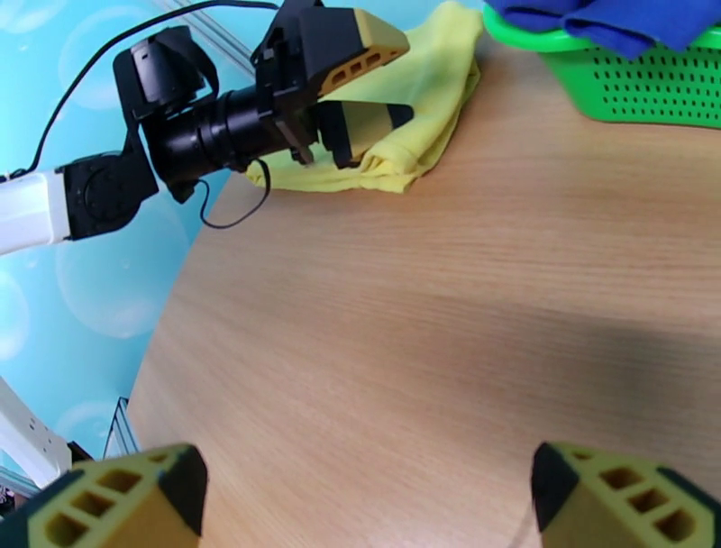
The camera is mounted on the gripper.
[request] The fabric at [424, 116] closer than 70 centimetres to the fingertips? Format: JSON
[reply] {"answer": true}
